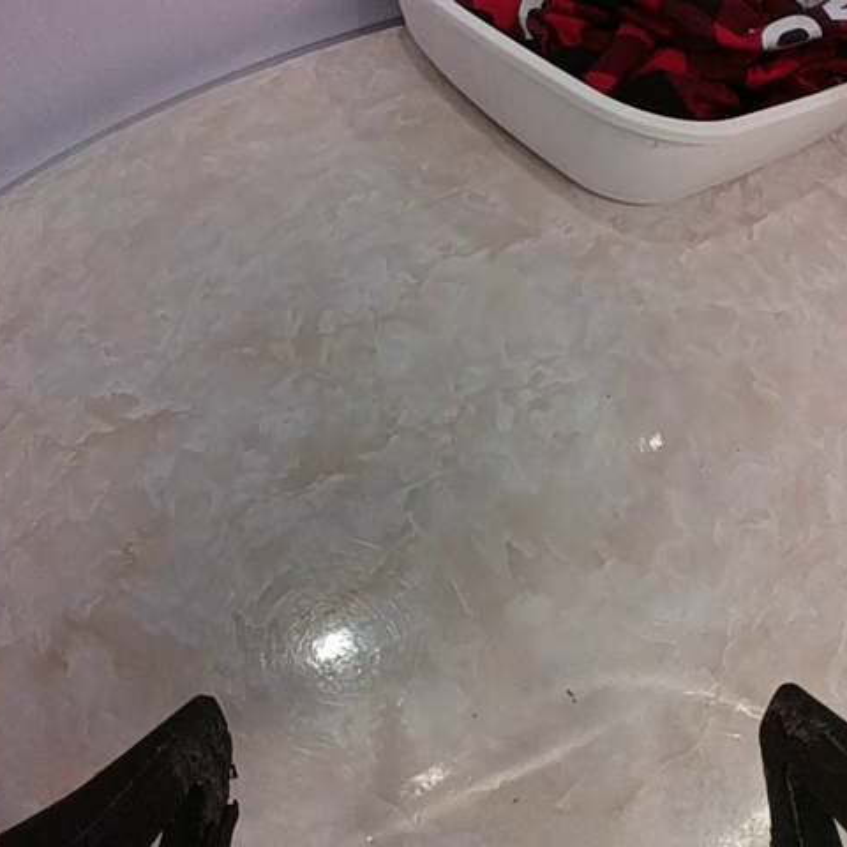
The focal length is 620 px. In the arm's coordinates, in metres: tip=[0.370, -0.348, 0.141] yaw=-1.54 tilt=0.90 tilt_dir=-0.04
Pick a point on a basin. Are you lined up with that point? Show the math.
Basin: at (627, 149)
Going straight down, the gripper lands at: (461, 714)
Offset right in the image ≈ 0.072 m
Offset up in the image ≈ 0.229 m
Image right, in the arm's axes = (cos(yaw), sin(yaw)) = (cos(-1.54), sin(-1.54)) = (0.031, -1.000)
Image up, in the arm's axes = (-sin(yaw), cos(yaw)) = (1.000, 0.031)
Move = offset right * image right + offset up * image up = 0.072 * (0.031, -1.000) + 0.229 * (1.000, 0.031) = (0.231, -0.065) m
Target = tip + move = (0.370, -0.348) + (0.231, -0.065) = (0.601, -0.413) m
Length of the move = sqrt(0.231^2 + (-0.065)^2) = 0.240 m
Lined up (within 0.02 m)? 0.240 >= 0.02, so no
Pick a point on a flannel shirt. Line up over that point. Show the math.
Flannel shirt: at (697, 39)
Going straight down, the gripper lands at: (461, 714)
Offset right in the image ≈ 0.130 m
Offset up in the image ≈ 0.330 m
Image right, in the arm's axes = (cos(yaw), sin(yaw)) = (cos(-1.54), sin(-1.54)) = (0.031, -1.000)
Image up, in the arm's axes = (-sin(yaw), cos(yaw)) = (1.000, 0.031)
Move = offset right * image right + offset up * image up = 0.130 * (0.031, -1.000) + 0.330 * (1.000, 0.031) = (0.334, -0.120) m
Target = tip + move = (0.370, -0.348) + (0.334, -0.120) = (0.704, -0.468) m
Length of the move = sqrt(0.334^2 + (-0.120)^2) = 0.355 m
Lined up before moving (within 0.02 m)? 0.355 >= 0.02, so no
